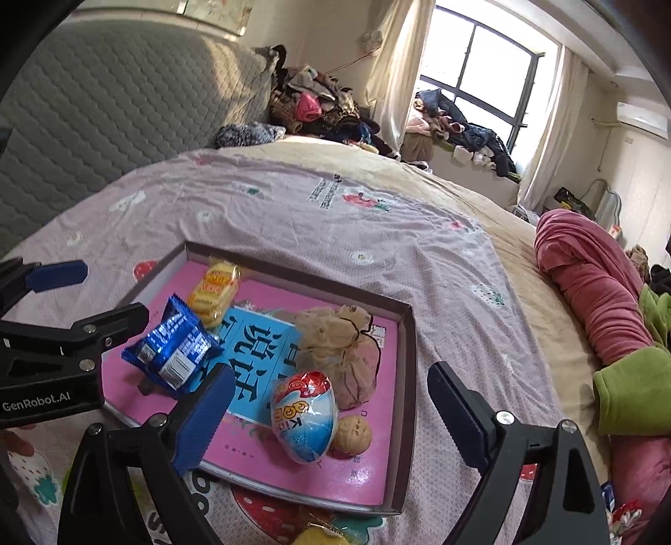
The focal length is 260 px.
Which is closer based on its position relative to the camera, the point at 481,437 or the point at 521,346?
the point at 481,437

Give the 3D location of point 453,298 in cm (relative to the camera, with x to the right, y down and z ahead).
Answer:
(18.6, 0.8, 36.7)

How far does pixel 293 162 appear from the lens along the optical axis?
780 millimetres

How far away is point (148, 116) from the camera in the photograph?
51.1 cm

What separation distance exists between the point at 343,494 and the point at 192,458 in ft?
0.477

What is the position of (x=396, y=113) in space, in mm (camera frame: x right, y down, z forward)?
(558, -1583, 1819)

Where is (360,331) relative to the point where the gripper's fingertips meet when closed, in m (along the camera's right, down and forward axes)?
(0.023, -0.002, 0.101)

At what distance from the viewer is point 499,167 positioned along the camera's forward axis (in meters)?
1.994

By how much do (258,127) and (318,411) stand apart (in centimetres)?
130.5

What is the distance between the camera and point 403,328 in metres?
0.286

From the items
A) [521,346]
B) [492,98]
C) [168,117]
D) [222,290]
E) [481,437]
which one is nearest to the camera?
[481,437]

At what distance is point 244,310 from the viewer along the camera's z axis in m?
0.272

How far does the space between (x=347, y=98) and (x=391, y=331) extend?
1.909 metres

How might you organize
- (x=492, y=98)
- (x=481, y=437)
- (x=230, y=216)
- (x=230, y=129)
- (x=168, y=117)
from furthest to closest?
(x=492, y=98), (x=230, y=129), (x=168, y=117), (x=230, y=216), (x=481, y=437)

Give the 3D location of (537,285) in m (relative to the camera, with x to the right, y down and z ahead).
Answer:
(0.539, -0.022, 0.523)

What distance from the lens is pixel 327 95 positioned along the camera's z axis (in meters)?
1.359

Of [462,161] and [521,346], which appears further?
[462,161]

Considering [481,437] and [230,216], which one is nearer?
[481,437]

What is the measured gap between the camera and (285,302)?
29.5cm

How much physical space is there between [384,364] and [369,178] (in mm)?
735

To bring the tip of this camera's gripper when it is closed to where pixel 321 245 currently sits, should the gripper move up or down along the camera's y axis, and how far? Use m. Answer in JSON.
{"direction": "up", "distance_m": 0.110}

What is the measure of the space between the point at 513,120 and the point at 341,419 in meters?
3.703

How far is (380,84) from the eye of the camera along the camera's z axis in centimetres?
168.6

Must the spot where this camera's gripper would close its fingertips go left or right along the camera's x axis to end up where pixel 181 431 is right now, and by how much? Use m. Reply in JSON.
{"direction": "left", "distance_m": 0.048}

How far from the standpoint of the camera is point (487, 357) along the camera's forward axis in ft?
0.952

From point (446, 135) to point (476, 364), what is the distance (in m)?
2.567

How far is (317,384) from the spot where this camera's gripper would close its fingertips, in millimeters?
56
